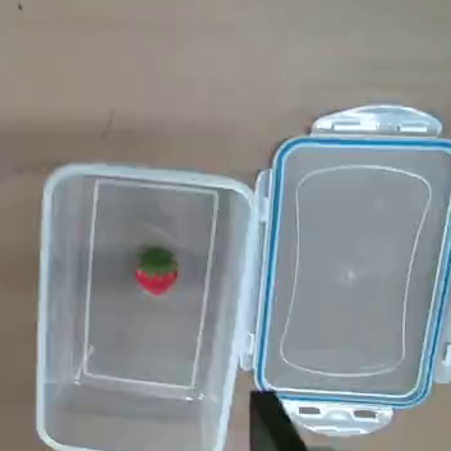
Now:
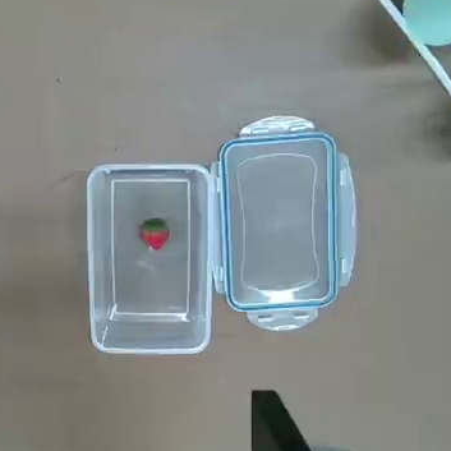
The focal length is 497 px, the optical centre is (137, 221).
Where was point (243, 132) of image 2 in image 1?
[318, 125]
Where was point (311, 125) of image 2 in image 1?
[435, 126]
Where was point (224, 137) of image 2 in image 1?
[287, 130]
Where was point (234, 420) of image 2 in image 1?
out of view
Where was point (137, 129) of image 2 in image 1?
[142, 102]
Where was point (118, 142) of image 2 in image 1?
[109, 120]
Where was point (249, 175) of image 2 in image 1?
[318, 196]
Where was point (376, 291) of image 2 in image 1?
out of view
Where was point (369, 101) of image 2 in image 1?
out of view
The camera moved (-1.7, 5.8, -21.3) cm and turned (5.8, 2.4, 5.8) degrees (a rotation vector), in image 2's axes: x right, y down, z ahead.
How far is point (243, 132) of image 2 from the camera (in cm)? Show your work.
Match in image 1: (318, 125)
Lens distortion: small
With the camera's turn undone = (318, 125) rotated by (-5.8, -2.4, -5.8) degrees = (284, 161)
Shift in x = 284 − 243 = 41 px
Pixels from centre = 284 − 137 = 147 px
Depth = (focal length × move right − pixels from centre × move ahead) ÷ shift = (497 × (-1.7) − 147 × (-21.3)) ÷ 41 = (-844.9 − (-3131.1)) ÷ 41 = 2286.2 ÷ 41 = 55.8 cm
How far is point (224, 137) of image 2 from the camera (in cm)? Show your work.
Match in image 1: (287, 130)
Lens distortion: small
With the camera's turn undone = (287, 130) rotated by (-5.8, -2.4, -5.8) degrees = (255, 169)
Shift in y = 169 − 137 = 32 px
Pixels from centre = 169 − 221 = -52 px
Depth = (focal length × move down − pixels from centre × move ahead) ÷ shift = (497 × 5.8 − (-52) × (-21.3)) ÷ 32 = (2882.6 − 1107.6) ÷ 32 = 1775 ÷ 32 = 55.5 cm
